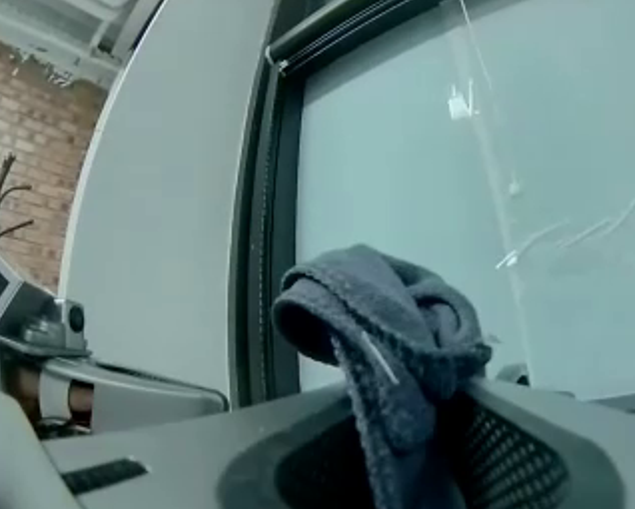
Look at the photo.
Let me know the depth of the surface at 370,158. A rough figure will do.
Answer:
about 20 in
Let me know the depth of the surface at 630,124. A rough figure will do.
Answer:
about 8 in
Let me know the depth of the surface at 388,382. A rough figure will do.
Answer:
about 3 in
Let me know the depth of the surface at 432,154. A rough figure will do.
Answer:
about 17 in
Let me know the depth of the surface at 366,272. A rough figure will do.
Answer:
about 4 in
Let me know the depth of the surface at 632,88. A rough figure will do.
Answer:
about 8 in
